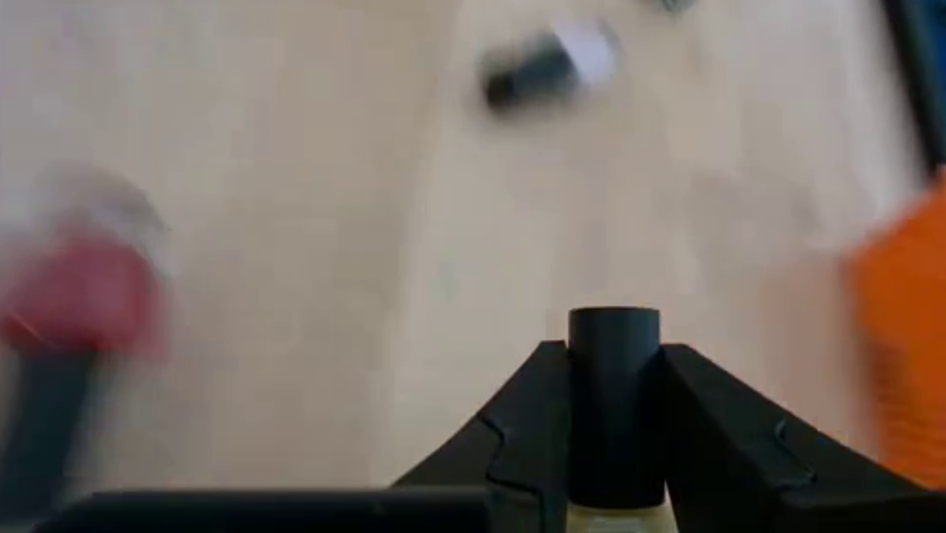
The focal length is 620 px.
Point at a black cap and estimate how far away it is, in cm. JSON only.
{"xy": [616, 356], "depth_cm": 9.0}
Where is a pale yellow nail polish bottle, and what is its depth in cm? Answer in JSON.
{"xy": [616, 486], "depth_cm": 8.5}
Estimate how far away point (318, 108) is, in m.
0.17
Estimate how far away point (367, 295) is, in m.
0.15
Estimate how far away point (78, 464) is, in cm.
10.5
